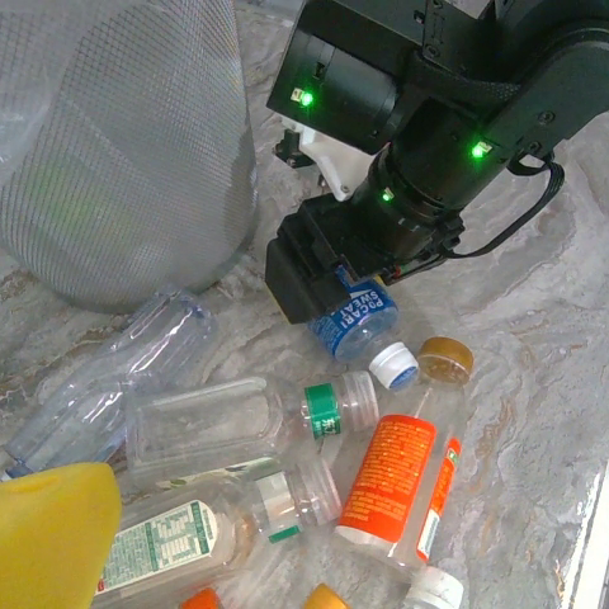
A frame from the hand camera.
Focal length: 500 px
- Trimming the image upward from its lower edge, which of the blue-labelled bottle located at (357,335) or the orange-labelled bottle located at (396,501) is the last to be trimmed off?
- the blue-labelled bottle
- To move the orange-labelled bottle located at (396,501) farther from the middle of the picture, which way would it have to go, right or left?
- right
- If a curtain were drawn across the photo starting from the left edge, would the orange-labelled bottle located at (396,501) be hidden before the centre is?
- no
